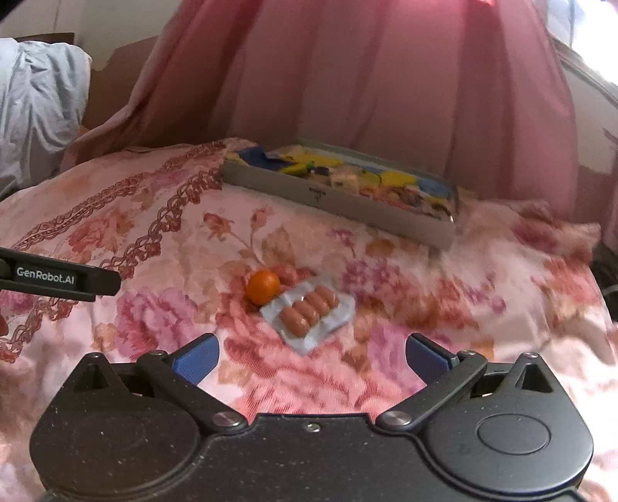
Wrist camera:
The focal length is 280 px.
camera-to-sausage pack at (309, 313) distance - 0.286m
